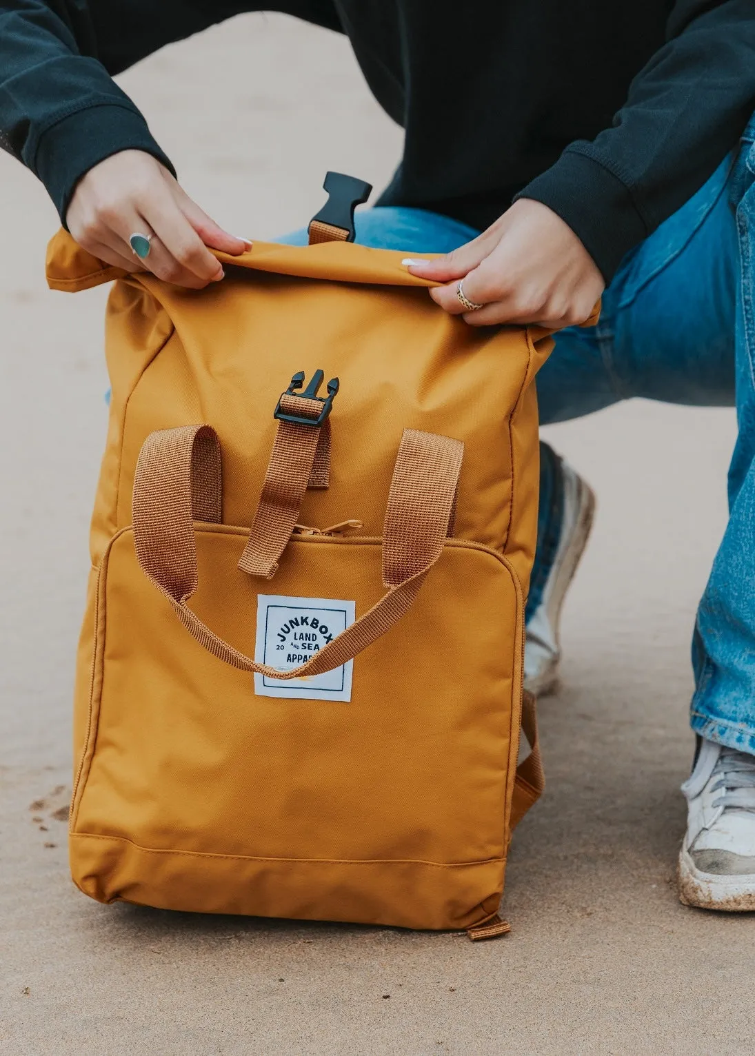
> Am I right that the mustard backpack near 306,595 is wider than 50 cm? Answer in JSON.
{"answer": false}
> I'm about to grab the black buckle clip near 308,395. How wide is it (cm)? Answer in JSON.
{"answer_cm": 3.1}
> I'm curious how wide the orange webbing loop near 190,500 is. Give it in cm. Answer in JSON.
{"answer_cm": 18.7}
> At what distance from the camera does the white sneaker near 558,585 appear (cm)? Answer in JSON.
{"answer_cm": 164.3}
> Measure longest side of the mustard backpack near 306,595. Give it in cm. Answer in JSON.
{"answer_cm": 42.7}
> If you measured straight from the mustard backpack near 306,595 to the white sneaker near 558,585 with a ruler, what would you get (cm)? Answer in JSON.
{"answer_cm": 51.8}
